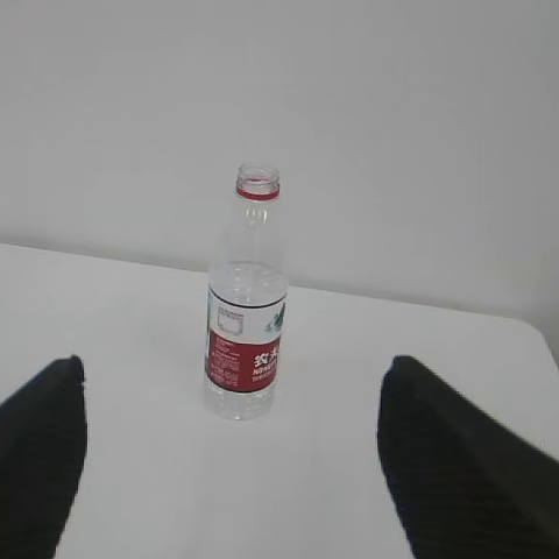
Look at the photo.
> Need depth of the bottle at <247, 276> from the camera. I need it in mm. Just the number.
419
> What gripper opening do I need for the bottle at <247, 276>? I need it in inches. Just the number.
2.3
